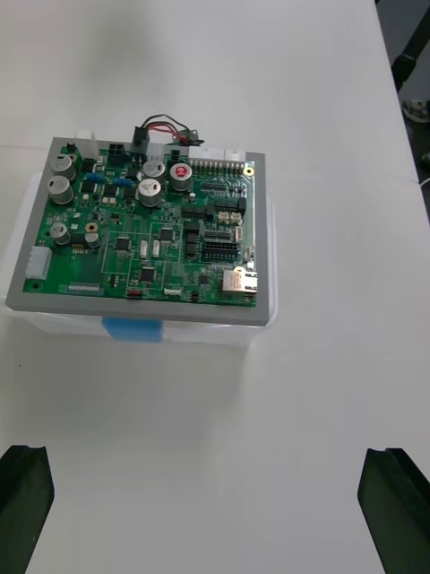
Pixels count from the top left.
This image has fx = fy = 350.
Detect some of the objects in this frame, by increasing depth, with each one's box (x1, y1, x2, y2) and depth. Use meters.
green circuit board: [23, 146, 257, 307]; 0.274 m
clear plastic container: [0, 174, 278, 345]; 0.294 m

